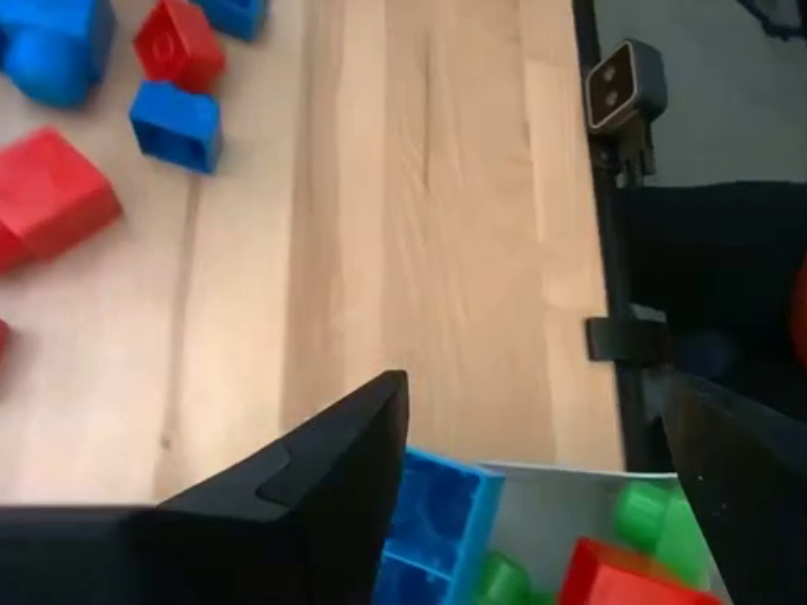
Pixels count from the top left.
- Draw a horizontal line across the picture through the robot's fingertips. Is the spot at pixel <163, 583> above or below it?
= below
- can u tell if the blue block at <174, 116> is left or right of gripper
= left
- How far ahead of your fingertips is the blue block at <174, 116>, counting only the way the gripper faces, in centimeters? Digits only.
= 14.4
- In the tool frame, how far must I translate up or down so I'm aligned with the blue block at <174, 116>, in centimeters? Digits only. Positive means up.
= 5.4
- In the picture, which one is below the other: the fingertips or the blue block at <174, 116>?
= the fingertips
